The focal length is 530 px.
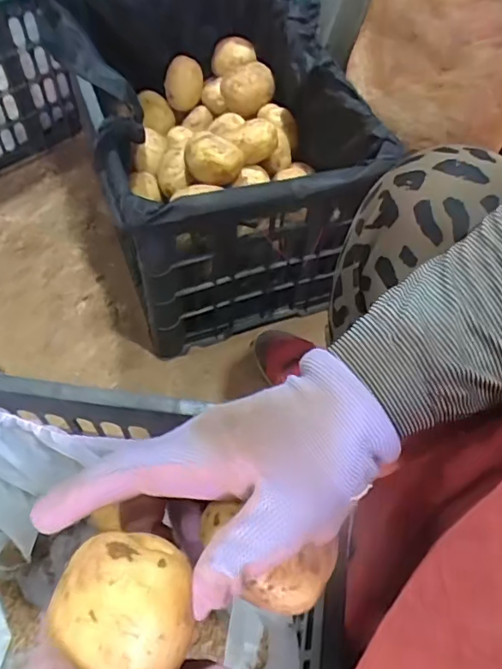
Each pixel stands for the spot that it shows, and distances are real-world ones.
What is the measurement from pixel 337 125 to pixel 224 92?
0.698 ft

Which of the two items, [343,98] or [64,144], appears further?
[64,144]

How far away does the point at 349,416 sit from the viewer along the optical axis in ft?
0.84

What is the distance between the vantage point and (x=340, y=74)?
674 mm

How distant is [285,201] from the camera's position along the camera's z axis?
589 millimetres

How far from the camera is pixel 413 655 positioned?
28.7 cm

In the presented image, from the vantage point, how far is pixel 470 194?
33.6 cm

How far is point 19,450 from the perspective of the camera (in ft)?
1.64

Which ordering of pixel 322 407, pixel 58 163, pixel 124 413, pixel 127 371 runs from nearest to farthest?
pixel 322 407 < pixel 124 413 < pixel 127 371 < pixel 58 163

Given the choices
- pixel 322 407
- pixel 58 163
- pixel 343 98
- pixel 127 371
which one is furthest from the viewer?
pixel 58 163

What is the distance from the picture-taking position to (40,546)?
0.63m

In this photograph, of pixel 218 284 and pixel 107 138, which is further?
pixel 218 284

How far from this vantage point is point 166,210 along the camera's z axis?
1.778 feet

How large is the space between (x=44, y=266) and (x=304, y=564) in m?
0.72

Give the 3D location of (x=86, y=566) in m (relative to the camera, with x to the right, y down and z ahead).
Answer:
(-0.066, 0.094, 0.221)

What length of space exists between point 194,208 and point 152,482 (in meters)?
0.36

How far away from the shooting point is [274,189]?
0.59 meters

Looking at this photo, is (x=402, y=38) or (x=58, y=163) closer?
(x=402, y=38)

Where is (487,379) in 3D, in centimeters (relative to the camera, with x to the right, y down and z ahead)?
(11.8, 2.2, 26.3)

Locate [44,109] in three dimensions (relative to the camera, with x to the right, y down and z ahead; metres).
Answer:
(-0.356, -0.390, 0.933)

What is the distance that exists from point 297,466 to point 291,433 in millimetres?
16

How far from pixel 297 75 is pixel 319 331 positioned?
362 millimetres

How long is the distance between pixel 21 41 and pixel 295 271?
0.56 metres
